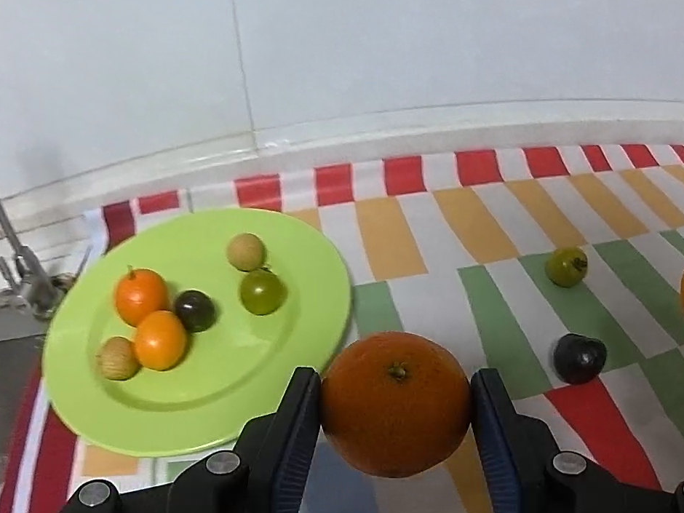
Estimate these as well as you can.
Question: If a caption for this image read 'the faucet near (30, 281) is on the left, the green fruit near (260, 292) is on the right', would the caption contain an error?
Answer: no

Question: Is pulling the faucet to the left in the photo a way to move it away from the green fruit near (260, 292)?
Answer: yes

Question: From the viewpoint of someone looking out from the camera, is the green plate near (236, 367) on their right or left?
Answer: left

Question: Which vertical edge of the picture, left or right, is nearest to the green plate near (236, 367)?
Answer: left

